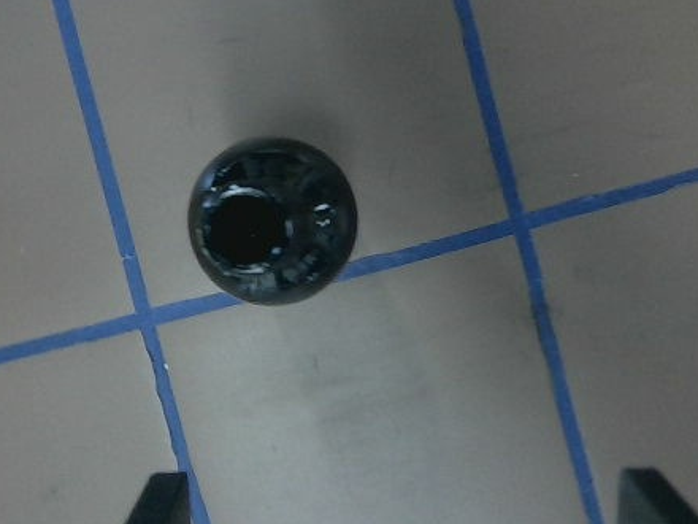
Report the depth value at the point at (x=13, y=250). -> Roughly 0.452 m.
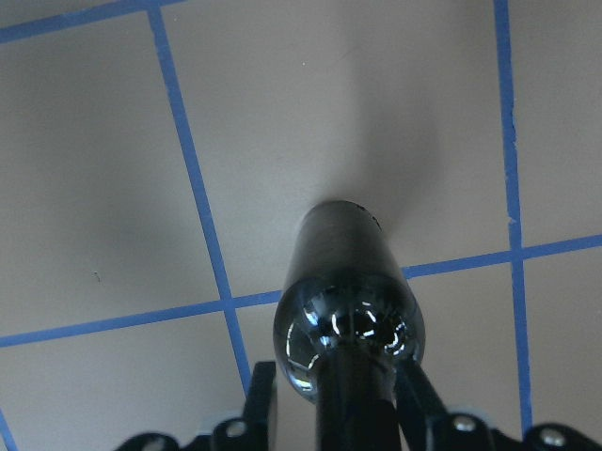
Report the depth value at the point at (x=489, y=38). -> Roughly 0.308 m.
